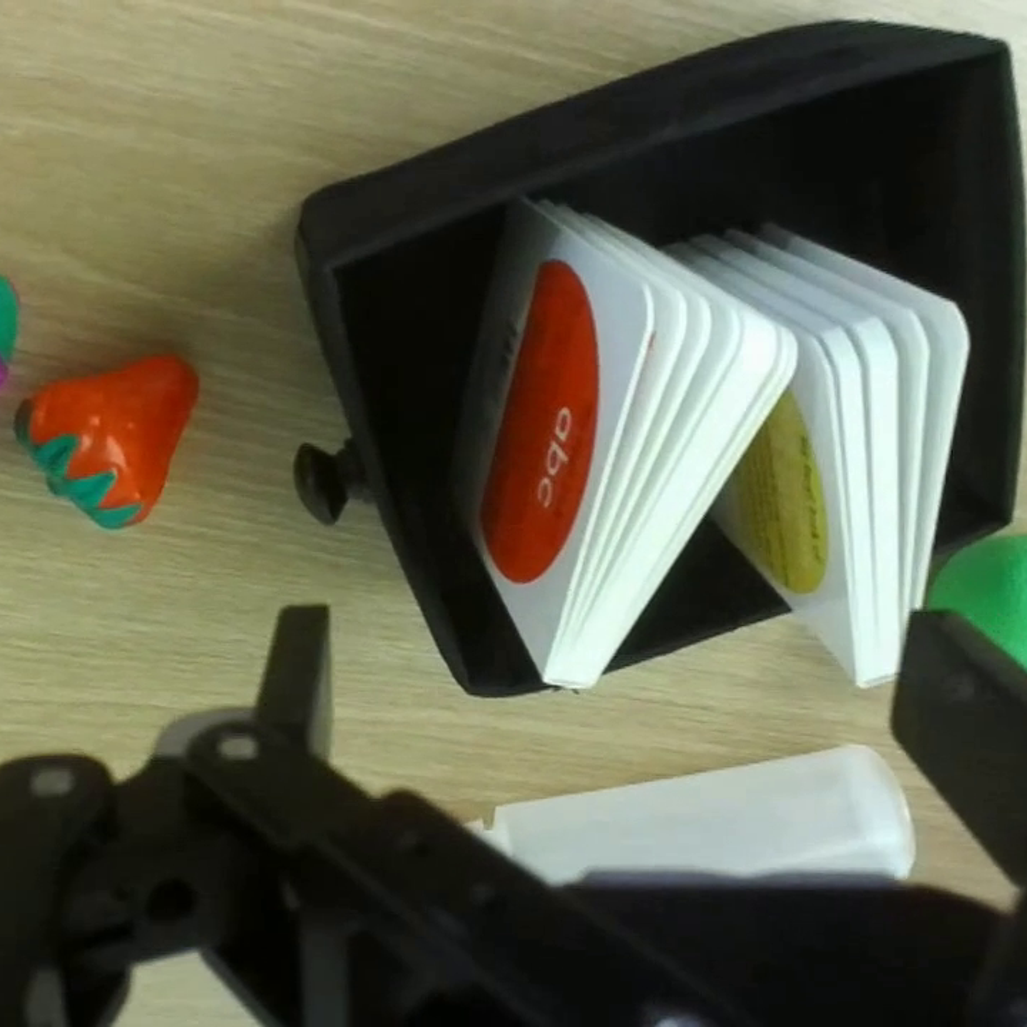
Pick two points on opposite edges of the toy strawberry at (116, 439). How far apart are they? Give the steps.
True span ≈ 4.2 cm
Endpoints: (98, 373), (140, 521)
Span in the image = √((140 − 98)² + (521 − 373)²) = 154 px
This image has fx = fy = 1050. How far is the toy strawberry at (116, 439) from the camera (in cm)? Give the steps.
Depth = focal length × true span ÷ span in the image = 1050 × 4.2 ÷ 154 = 28.6 cm
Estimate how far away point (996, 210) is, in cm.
25.6
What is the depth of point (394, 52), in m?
0.279
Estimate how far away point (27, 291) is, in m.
0.295
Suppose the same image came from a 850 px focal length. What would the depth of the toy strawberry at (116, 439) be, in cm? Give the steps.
Depth = focal length × true span ÷ span in the image = 850 × 4.2 ÷ 154 = 23.2 cm
